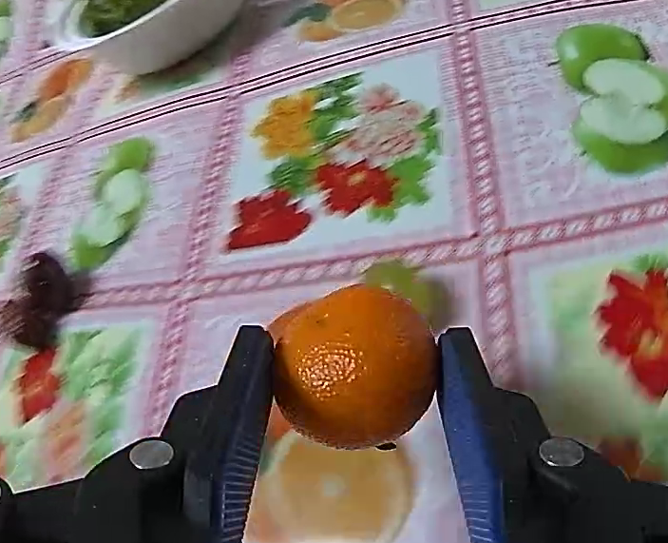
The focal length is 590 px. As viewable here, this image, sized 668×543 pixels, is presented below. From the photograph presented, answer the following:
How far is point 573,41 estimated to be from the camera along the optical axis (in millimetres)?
228

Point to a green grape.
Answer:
[405, 281]

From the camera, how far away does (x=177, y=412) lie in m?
0.097

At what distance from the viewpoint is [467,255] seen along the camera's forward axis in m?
0.197

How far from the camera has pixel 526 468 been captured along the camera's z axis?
80 mm

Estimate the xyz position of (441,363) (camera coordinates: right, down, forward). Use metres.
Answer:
(0.022, 0.019, 0.119)

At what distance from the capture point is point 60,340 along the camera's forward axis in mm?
252

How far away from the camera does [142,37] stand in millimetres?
302

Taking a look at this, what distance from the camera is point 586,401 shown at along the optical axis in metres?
0.154

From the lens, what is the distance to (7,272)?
299mm

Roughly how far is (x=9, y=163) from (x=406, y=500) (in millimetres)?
359

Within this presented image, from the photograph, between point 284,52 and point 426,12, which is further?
point 284,52

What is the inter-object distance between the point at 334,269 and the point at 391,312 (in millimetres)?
100

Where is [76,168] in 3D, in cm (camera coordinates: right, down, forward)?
(-15.6, -5.8, 32.6)

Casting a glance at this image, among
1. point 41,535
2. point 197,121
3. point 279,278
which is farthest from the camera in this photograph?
point 197,121

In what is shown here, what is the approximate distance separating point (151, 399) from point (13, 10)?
0.467 meters

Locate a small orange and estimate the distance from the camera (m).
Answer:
[355, 380], 0.110 m

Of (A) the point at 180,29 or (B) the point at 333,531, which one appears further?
(A) the point at 180,29

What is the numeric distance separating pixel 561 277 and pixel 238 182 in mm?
151
